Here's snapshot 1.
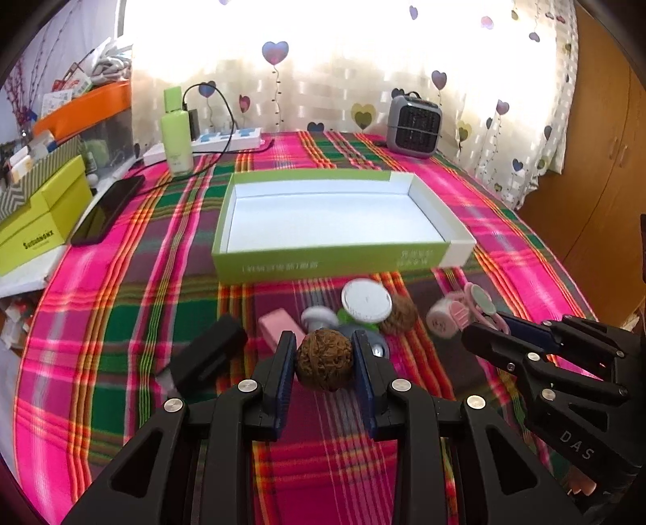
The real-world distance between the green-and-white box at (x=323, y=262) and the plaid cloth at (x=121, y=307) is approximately 187 mm.
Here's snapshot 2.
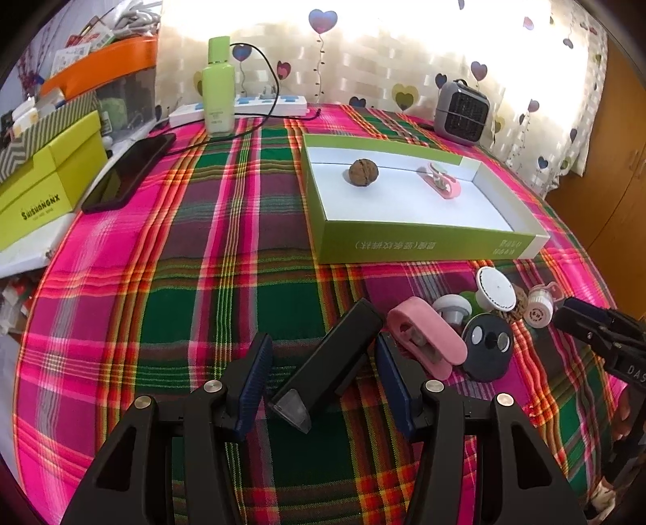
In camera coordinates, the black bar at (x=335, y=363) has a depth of 99 mm.
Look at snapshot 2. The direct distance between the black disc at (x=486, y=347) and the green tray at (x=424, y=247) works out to 79 mm.
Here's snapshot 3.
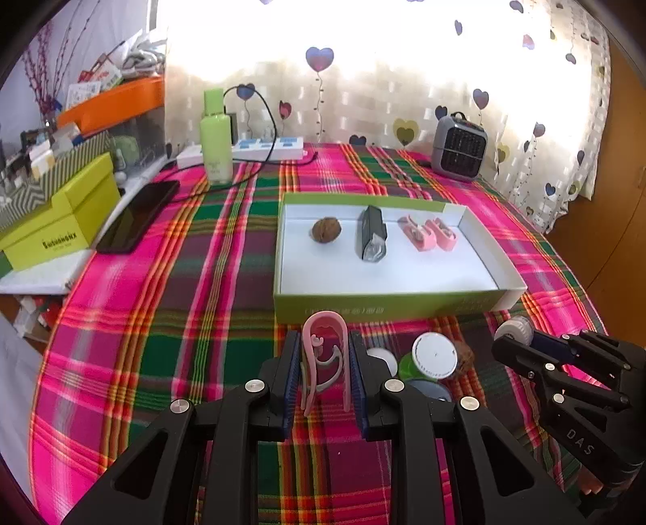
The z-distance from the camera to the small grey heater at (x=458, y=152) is 400 mm.
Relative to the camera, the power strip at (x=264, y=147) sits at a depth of 415 mm.
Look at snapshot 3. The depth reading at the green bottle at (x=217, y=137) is 297 mm.
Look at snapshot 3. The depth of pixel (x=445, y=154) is 411 mm.
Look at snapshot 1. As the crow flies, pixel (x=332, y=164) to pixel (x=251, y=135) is 188 mm.
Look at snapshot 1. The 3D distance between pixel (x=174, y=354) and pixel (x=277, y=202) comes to 205 mm.
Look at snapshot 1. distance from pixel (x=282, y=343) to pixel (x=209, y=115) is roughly 636 mm
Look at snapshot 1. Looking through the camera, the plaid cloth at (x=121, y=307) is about 169 mm away.
